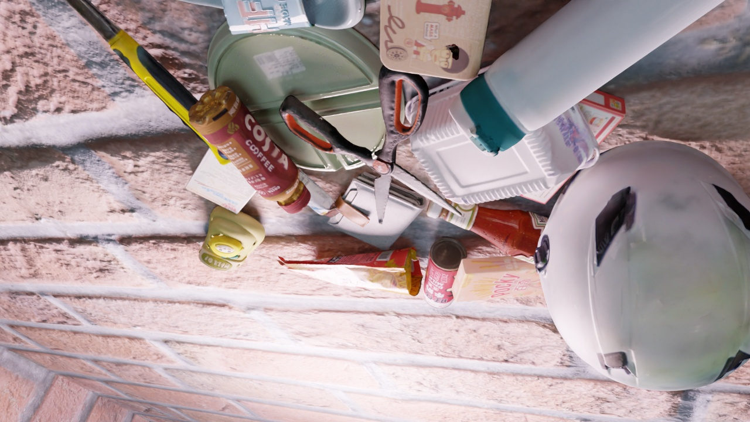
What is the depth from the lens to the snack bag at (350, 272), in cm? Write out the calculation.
Edges: (278, 257), (422, 277)
Actual span across the line of sight ≈ 22.7 cm
Span in pixels = √((422 − 278)² + (277 − 257)²) = 145 px
Focal length ≈ 540 px
Distance = focal length × actual span / span in pixels = 540 × 22.7 / 145 = 84.5 cm
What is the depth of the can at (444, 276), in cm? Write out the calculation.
Edges: (453, 238), (431, 305)
Actual span across the line of sight ≈ 10.6 cm
Span in pixels = √((453 − 431)² + (305 − 238)²) = 71 px
Distance = focal length × actual span / span in pixels = 540 × 10.6 / 71 = 80.6 cm
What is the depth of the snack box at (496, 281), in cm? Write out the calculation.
Edges: (452, 285), (540, 280)
Actual span across the line of sight ≈ 12.3 cm
Span in pixels = √((540 − 452)² + (285 − 280)²) = 88 px
Distance = focal length × actual span / span in pixels = 540 × 12.3 / 88 = 75.5 cm
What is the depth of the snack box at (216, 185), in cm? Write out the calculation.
Edges: (196, 167), (249, 200)
Actual span across the line of sight ≈ 8.6 cm
Span in pixels = √((249 − 196)² + (200 − 167)²) = 62 px
Distance = focal length × actual span / span in pixels = 540 × 8.6 / 62 = 74.9 cm
